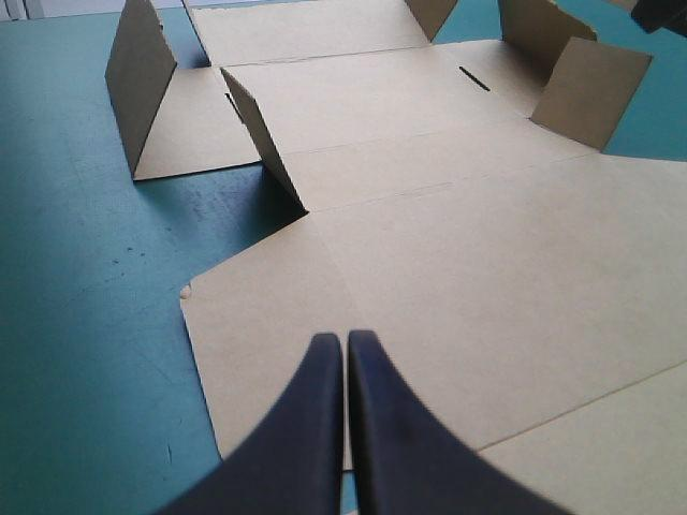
| pixel of the box | (451, 215) |
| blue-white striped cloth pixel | not visible |
